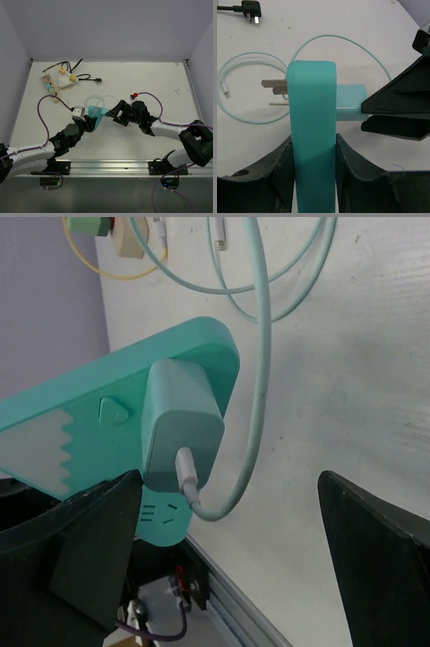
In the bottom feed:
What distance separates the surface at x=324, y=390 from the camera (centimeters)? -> 21.0 centimeters.
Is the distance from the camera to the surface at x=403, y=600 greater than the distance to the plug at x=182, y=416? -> No.
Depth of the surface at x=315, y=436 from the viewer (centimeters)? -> 22.5 centimeters.
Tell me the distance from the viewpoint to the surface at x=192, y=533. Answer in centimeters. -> 45.9 centimeters.
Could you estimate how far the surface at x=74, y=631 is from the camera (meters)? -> 0.088 meters.
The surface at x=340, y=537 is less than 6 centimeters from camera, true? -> No.
